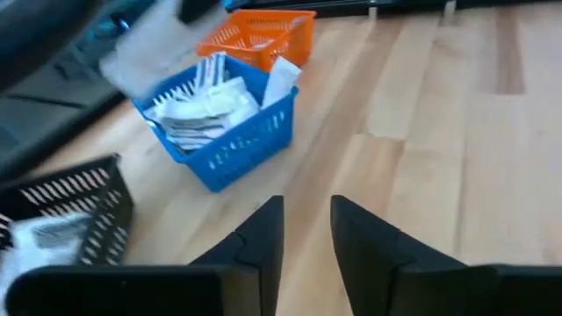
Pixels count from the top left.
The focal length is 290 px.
**Find the depth of the point at (318, 112). Reply in plain English.**
About 315 millimetres from the camera.

**Find the depth of the point at (85, 190). Reply in plain English.**
About 248 millimetres from the camera.

**Find the depth of the point at (392, 21). Reply in plain English.**
About 449 millimetres from the camera.

